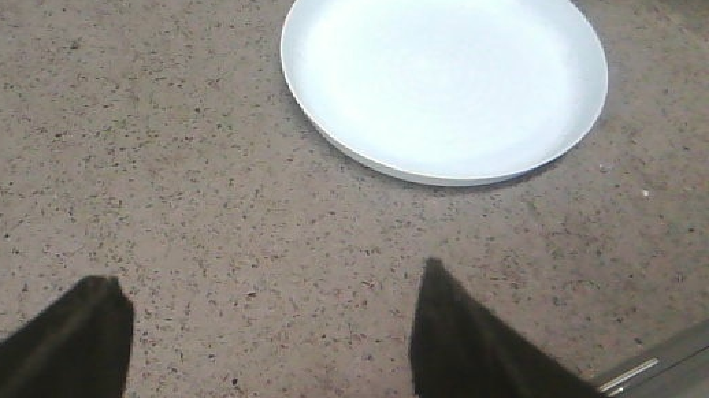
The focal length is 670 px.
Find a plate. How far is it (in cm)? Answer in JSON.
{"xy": [445, 66], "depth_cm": 39.8}
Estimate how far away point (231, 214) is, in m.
0.344
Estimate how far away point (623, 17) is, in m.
0.425
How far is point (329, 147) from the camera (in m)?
0.368
